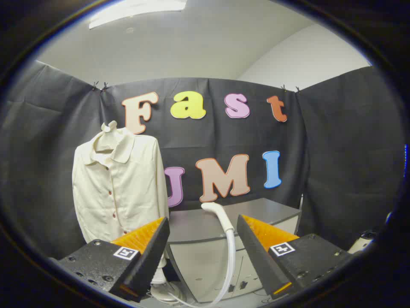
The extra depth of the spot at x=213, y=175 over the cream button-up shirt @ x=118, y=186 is 44 cm.
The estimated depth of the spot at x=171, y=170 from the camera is 81 cm.
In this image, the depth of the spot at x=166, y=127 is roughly 83 cm.
